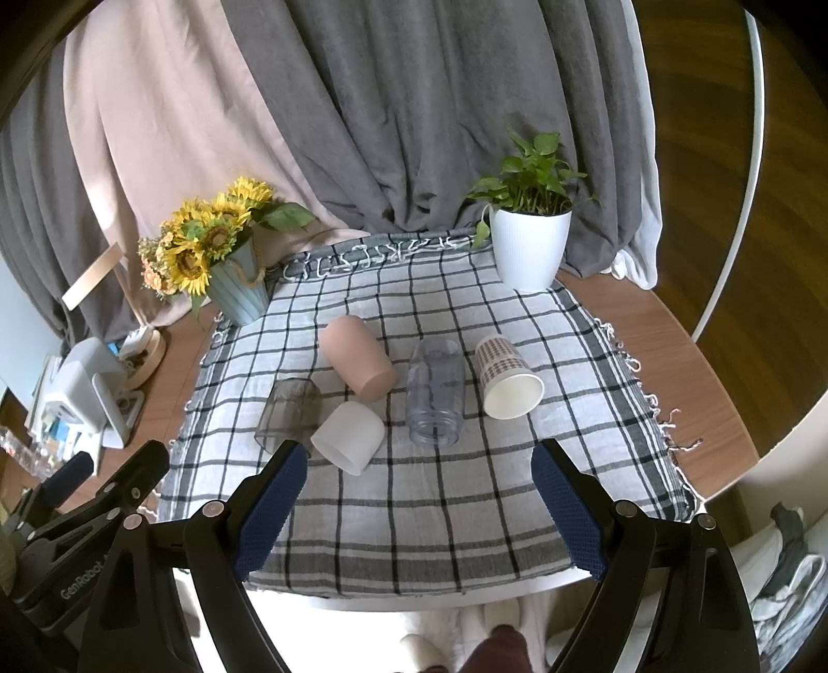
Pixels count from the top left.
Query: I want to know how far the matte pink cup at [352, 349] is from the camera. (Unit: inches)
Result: 15.5 in, roughly.
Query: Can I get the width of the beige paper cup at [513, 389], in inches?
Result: Maybe 2.3 in.
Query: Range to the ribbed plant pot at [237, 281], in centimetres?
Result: It's 49.4 cm away.
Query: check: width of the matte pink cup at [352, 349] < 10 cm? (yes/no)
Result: Yes.
